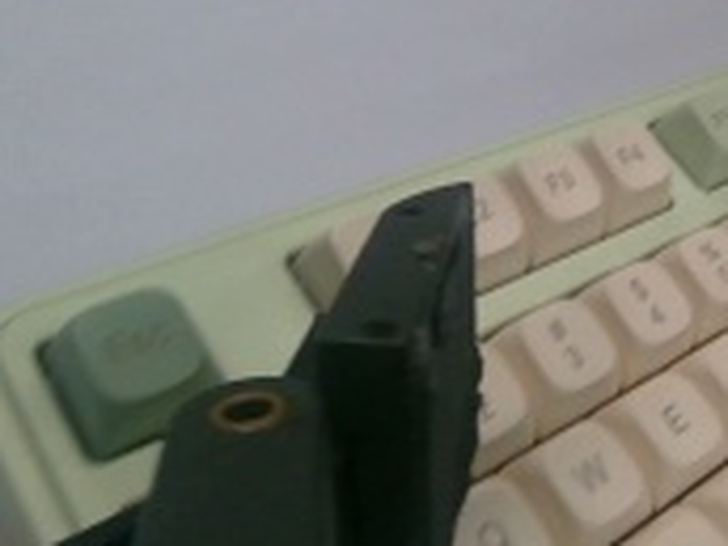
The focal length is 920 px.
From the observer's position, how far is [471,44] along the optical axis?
246 millimetres

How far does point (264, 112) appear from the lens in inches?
8.53

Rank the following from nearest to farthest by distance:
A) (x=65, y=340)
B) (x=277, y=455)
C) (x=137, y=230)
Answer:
(x=277, y=455) < (x=65, y=340) < (x=137, y=230)

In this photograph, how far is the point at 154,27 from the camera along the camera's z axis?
0.230 metres

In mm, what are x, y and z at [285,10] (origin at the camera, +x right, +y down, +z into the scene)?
(-19, -67, 242)

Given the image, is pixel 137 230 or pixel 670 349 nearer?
pixel 670 349

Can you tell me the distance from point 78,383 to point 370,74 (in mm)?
127

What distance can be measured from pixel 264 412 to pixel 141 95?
0.495ft

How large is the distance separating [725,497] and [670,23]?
0.181 meters

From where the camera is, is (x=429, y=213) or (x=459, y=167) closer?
(x=429, y=213)

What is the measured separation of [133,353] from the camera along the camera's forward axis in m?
0.128

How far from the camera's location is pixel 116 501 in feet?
0.413

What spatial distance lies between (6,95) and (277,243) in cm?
8.7

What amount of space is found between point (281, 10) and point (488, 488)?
0.154 meters

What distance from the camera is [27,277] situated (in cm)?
18.1

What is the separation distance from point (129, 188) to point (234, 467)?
0.445ft

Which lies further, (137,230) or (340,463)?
(137,230)

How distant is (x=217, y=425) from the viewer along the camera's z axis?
0.076 meters

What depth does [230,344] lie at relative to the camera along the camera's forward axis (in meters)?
0.142

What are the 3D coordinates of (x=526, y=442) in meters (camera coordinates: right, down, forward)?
(0.025, 0.025, 0.136)

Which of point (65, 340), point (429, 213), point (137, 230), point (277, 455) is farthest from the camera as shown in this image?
point (137, 230)

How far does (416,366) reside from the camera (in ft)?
0.250

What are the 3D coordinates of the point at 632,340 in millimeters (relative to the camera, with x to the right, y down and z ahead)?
(44, 11, 146)
